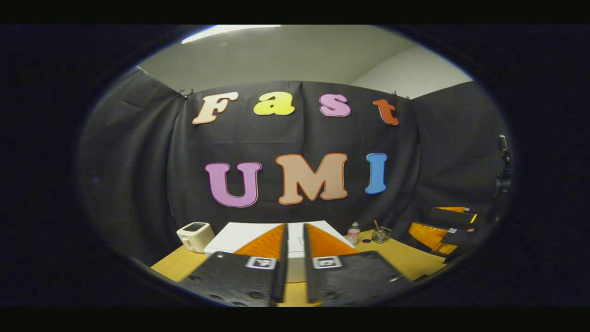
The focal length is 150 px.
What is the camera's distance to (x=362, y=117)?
78.2 cm

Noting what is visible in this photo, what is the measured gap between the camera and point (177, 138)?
0.630 meters

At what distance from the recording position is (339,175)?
2.414 feet

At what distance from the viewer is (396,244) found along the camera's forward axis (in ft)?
1.569

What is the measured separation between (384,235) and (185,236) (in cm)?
96.4

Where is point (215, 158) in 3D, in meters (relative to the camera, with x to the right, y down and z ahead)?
(-0.403, -0.061, 0.662)

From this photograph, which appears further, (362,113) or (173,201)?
(362,113)

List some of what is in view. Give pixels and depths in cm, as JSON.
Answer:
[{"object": "small cream appliance", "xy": [194, 236], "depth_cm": 48.1}, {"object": "stick", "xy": [375, 223], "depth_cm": 65.5}]

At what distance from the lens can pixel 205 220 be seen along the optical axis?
0.646 metres

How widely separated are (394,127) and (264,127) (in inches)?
33.29

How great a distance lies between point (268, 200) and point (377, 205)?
0.615 metres

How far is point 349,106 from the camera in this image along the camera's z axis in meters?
0.766

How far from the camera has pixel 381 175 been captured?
759 mm

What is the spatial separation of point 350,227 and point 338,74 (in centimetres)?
210.9

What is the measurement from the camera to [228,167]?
66.8 centimetres

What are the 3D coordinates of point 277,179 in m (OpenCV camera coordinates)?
(-0.083, 0.055, 0.694)
